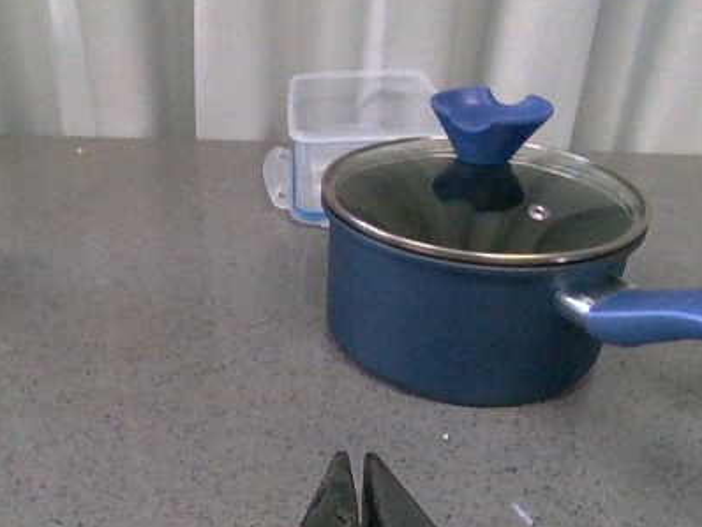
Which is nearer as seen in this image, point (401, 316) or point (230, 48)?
point (401, 316)

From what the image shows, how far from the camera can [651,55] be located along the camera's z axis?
73.6 cm

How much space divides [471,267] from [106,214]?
1.166 ft

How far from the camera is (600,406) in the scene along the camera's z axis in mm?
366

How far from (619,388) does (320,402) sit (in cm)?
15.8

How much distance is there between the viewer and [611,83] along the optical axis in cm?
75.0

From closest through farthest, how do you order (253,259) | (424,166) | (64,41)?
1. (424,166)
2. (253,259)
3. (64,41)

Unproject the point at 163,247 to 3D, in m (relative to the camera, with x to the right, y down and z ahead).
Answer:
(-0.139, -0.012, 0.511)

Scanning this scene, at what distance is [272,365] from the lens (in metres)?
0.382

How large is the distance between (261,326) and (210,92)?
38.6 cm

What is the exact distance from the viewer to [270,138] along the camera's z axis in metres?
0.753

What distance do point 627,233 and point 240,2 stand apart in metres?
0.475

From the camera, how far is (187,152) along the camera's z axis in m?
0.705

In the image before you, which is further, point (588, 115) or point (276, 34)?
point (588, 115)

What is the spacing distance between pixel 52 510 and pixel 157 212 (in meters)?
0.325

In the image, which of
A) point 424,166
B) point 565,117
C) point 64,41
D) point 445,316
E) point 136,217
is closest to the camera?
point 445,316

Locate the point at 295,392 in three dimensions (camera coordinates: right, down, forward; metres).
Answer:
(-0.029, 0.067, 0.362)

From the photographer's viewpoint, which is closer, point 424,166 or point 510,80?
point 424,166

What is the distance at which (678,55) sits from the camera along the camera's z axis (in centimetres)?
72.3

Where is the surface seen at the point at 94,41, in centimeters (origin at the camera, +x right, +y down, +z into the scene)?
(-25.6, -22.2, 69.1)

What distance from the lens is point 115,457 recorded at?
0.311 m

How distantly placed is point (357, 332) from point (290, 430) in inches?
2.60

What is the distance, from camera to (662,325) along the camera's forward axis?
286 mm
